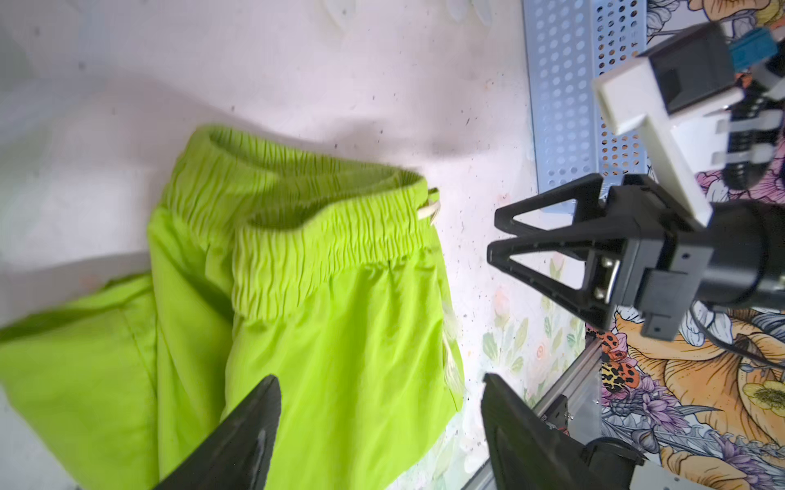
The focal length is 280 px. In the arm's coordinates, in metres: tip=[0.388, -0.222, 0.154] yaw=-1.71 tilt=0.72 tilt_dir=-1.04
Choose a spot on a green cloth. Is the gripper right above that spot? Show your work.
Green cloth: pixel (295, 281)
Spot straight below the gripper: (293, 317)
Error right in the image ≈ 0.000 m
Error up in the image ≈ 0.023 m
Image right, in the arm's axes = (cos(yaw), sin(yaw)) = (cos(-1.71), sin(-1.71)) = (-0.139, -0.990)
Image up, in the arm's axes = (-sin(yaw), cos(yaw)) = (0.990, -0.139)
Move = error right × image right + error up × image up = 0.000 × (-0.139, -0.990) + 0.023 × (0.990, -0.139) = (0.023, -0.003) m
Target = tip + move = (0.388, -0.222) + (0.023, -0.003) = (0.411, -0.225) m
Distance to move = √(0.023² + (-0.003)²) = 0.023 m
Lined up (within 0.02 m)? 0.023 ≥ 0.02, so no
